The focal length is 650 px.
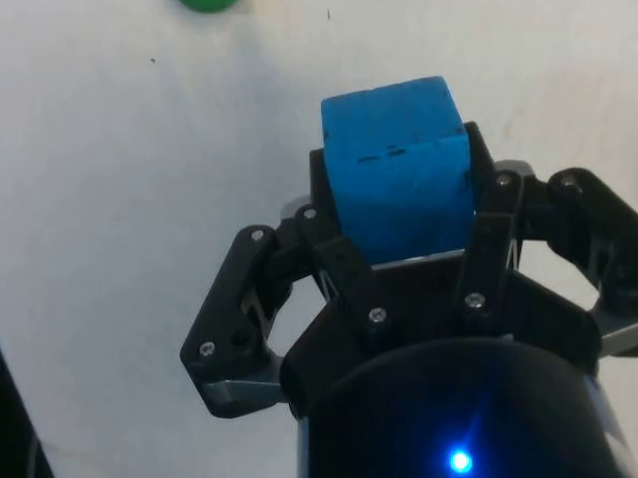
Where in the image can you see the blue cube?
(397, 168)

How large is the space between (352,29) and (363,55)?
0.017m

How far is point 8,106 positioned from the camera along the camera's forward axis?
434 mm

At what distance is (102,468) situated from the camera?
62.1cm

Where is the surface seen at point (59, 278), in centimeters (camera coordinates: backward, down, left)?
(-50.6, 3.1, 20.0)

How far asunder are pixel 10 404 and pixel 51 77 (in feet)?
1.095

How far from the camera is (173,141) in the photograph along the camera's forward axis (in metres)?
0.441

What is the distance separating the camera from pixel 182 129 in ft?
1.433

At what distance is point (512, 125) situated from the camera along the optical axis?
1.397 feet

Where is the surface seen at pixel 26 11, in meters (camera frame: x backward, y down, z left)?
(-0.401, -0.137, 0.176)

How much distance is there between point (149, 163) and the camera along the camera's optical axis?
1.480ft

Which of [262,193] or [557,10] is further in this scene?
[262,193]

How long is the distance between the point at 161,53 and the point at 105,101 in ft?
0.169

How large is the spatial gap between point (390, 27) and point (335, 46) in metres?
0.035

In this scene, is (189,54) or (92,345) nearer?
(189,54)

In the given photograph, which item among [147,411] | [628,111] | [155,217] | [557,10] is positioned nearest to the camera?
[557,10]

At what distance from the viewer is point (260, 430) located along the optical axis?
58.7cm

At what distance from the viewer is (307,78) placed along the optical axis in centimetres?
41.5
